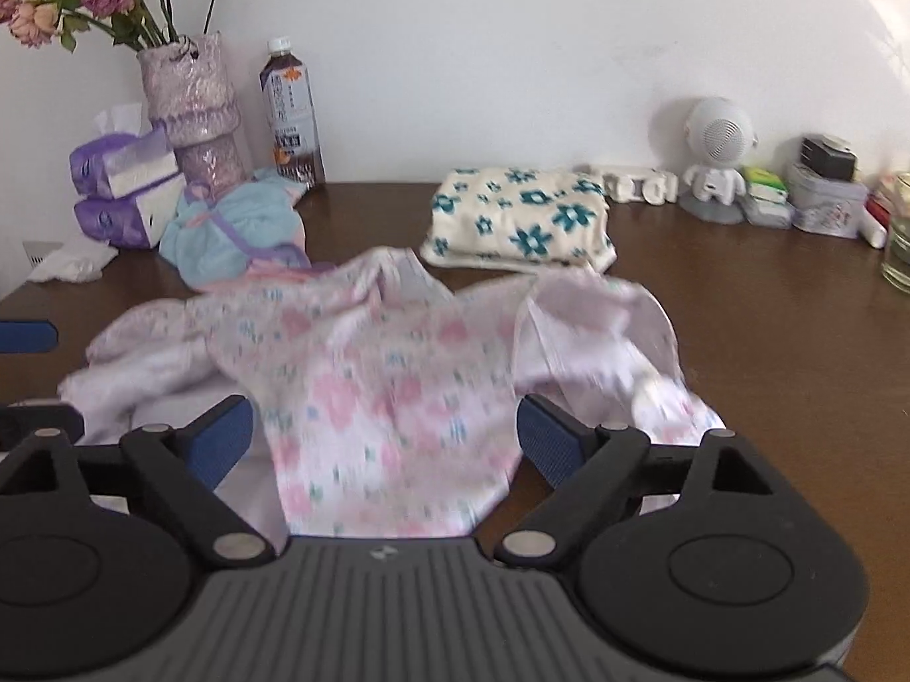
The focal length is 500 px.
the bottled drink at pixel column 291, row 118 / the bunched light-blue garment at pixel column 235, row 238 distance (m): 0.195
foreground pick, the bottled drink at pixel column 291, row 118 vs the bunched light-blue garment at pixel column 235, row 238: bunched light-blue garment
the bottled drink at pixel column 291, row 118 est. width (m): 0.061
